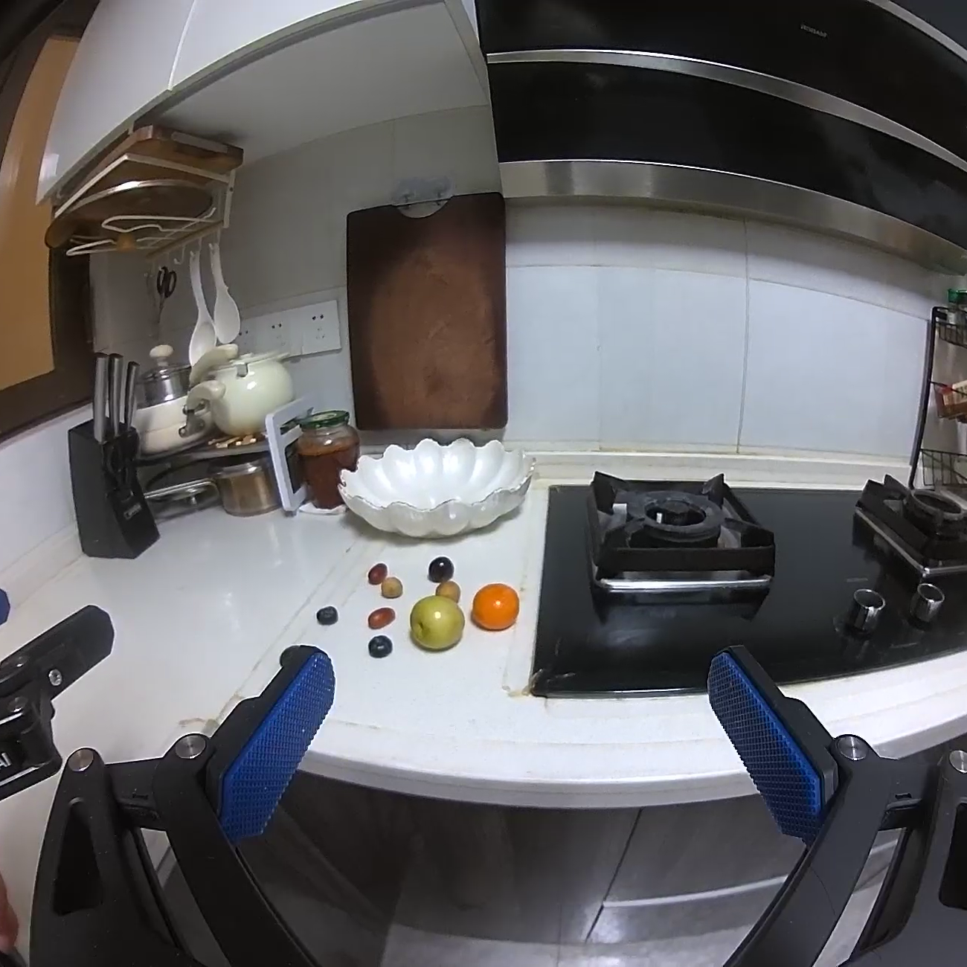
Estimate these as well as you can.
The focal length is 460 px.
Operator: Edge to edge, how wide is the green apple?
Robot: 48 mm
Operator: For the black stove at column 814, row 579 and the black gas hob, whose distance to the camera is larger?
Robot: The black stove
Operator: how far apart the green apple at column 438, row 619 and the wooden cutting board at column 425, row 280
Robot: 541 mm
